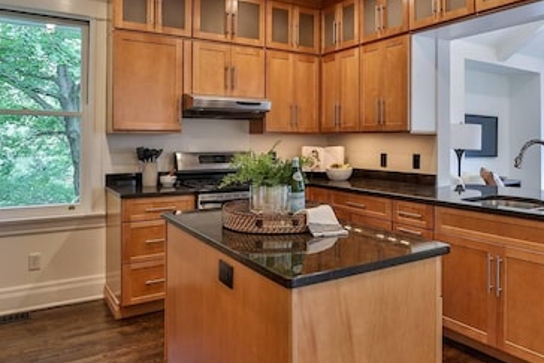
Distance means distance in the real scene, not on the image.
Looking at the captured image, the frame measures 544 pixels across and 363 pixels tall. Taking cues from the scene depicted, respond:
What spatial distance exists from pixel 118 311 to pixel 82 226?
0.84 metres

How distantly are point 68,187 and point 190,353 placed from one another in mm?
2390

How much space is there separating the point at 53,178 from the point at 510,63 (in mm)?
6231

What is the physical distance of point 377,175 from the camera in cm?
441

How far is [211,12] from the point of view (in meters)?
4.11

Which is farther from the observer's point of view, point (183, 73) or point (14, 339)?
point (183, 73)

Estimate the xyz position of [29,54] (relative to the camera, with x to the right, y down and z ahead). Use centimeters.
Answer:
(-188, -101, 389)

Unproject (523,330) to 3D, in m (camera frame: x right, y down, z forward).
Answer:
(1.37, 0.81, 2.45)

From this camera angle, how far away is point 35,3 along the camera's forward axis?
3.72 metres

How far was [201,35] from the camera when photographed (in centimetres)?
407

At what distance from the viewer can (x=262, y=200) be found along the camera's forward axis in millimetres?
1954

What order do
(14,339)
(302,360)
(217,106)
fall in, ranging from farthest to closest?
(217,106) → (14,339) → (302,360)

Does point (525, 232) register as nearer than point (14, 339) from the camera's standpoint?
Yes

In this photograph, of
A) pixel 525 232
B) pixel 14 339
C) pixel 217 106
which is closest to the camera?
pixel 525 232

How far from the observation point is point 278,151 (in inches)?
191

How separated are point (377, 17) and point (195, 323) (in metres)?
2.91

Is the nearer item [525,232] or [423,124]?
[525,232]

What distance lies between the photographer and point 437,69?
375 centimetres

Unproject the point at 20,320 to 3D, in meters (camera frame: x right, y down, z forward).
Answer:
(-1.77, 0.97, 3.71)

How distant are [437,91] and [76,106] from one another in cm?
299

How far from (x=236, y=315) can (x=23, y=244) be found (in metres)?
2.81

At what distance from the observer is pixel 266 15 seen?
434 cm

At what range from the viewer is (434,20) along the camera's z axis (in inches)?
128
